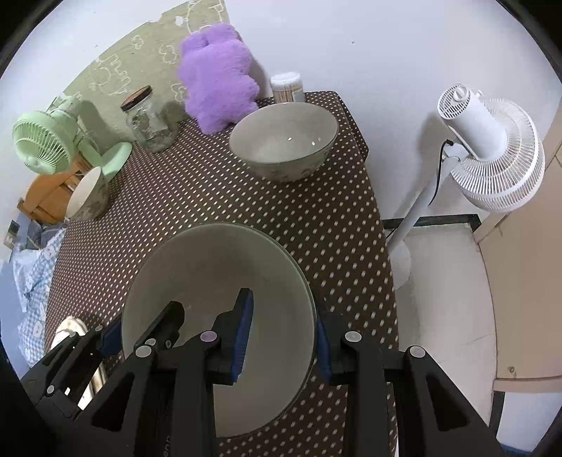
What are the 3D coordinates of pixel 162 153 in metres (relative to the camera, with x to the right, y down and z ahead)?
(-0.243, -0.182, 0.378)

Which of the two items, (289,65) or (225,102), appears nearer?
(225,102)

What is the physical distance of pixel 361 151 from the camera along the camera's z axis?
1.609 ft

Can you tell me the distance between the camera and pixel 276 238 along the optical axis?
24.1cm

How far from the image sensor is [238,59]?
26.4cm

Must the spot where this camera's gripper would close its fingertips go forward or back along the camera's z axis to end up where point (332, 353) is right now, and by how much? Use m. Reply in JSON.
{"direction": "back", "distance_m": 0.059}

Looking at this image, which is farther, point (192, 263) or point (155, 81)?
point (155, 81)

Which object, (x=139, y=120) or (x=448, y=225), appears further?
(x=448, y=225)

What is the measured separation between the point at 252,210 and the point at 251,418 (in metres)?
0.22

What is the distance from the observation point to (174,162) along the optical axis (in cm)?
34.9

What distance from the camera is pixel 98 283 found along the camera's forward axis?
0.27 m

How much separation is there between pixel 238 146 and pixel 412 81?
44.9 centimetres

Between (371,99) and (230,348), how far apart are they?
0.54 metres

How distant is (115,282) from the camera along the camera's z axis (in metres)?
0.26

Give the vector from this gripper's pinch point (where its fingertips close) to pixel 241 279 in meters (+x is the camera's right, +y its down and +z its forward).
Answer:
(-0.026, -0.011, 0.008)

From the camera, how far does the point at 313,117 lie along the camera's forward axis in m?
0.24

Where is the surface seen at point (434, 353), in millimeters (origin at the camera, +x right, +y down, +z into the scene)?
(695, 506, 686)

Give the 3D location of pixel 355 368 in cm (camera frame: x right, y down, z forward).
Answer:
(2.6, 4.3, 6.1)

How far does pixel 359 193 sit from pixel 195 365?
9.76 inches

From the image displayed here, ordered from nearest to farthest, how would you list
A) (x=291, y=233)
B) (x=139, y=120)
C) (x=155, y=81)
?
(x=291, y=233)
(x=139, y=120)
(x=155, y=81)

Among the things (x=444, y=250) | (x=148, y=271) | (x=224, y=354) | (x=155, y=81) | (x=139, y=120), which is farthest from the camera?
(x=444, y=250)

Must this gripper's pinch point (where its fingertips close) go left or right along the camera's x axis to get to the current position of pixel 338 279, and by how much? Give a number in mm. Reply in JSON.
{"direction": "right", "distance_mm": 58}

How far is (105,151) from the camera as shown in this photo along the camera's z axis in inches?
18.37

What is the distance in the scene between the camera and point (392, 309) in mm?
184

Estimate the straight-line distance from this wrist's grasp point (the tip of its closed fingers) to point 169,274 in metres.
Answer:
0.08

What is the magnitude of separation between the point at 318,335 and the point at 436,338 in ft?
3.33

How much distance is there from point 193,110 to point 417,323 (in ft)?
3.54
